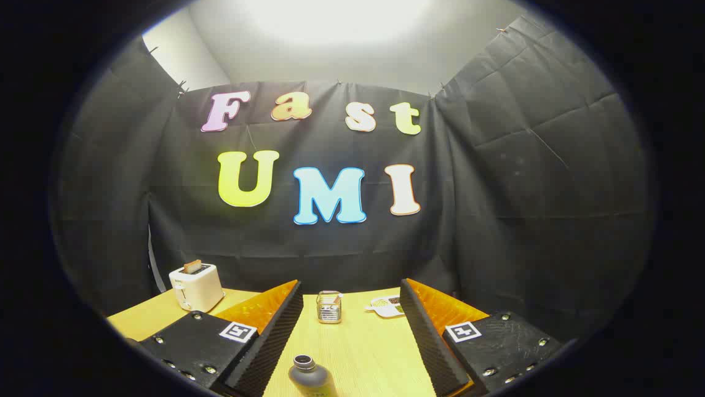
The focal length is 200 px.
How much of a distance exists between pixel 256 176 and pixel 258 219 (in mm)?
243

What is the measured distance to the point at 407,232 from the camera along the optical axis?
3.039 feet

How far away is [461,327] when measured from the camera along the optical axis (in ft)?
0.200

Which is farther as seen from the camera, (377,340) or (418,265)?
(418,265)

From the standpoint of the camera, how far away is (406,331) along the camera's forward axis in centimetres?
43.0

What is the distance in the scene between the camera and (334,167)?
0.960 m

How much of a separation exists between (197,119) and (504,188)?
68.22 inches

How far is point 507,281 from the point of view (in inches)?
21.05

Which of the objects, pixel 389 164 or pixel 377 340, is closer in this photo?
pixel 377 340

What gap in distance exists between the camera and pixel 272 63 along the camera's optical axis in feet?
4.702

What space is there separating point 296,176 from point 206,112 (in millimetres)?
874

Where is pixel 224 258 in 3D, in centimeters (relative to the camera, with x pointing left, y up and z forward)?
(62.9, -33.3, 80.0)

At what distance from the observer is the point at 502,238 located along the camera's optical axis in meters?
0.620

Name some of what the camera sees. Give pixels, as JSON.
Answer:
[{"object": "wooden counter", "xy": [373, 356]}]

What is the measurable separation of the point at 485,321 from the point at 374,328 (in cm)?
54.3

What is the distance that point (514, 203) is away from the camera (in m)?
0.585

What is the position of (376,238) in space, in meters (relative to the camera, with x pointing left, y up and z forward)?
(-0.112, -0.211, 0.906)

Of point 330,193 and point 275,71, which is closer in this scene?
point 330,193
